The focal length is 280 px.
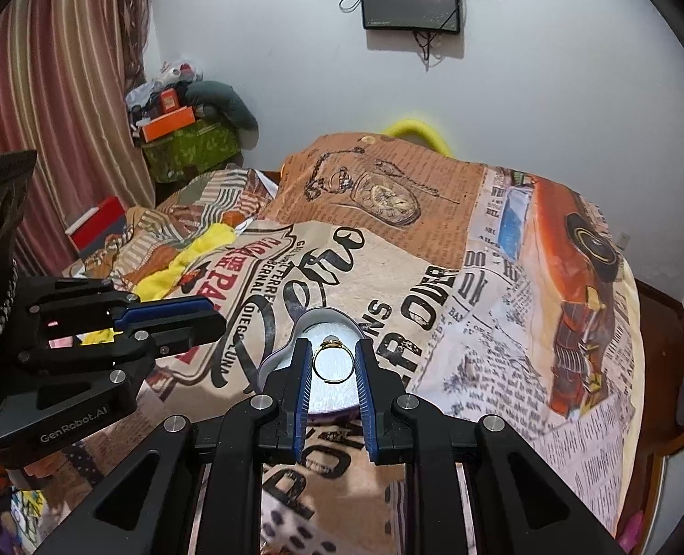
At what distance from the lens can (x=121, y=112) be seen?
3.542 feet

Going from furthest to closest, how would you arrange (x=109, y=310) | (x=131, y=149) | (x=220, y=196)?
(x=131, y=149)
(x=220, y=196)
(x=109, y=310)

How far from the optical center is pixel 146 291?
16.65 inches

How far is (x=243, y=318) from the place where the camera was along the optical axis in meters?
0.285

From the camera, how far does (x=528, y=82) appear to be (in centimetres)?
75.2

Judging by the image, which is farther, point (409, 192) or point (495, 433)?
point (409, 192)

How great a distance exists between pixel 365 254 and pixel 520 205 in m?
0.397

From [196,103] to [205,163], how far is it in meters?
0.358

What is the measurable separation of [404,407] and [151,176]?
1.915 metres

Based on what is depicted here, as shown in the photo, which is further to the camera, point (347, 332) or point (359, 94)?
point (359, 94)

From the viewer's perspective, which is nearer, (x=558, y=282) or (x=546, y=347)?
(x=546, y=347)

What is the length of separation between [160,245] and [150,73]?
5.423ft

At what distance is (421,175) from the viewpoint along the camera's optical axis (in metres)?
0.566

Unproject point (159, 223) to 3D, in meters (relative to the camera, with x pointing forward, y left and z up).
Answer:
(0.788, 0.606, 0.183)

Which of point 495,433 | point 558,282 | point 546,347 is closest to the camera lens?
point 495,433

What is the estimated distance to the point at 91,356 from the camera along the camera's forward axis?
75 millimetres

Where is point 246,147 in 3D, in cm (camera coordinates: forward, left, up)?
(159.0, 60.0, 82.8)

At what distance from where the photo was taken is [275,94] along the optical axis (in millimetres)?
1261

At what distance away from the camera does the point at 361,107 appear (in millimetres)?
1159

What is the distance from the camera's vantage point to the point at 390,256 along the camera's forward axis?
14.05 inches

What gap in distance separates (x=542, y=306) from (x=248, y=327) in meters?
0.387

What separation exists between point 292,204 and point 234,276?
0.224m

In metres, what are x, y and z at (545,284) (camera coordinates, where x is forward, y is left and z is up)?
(0.389, -0.345, -0.011)
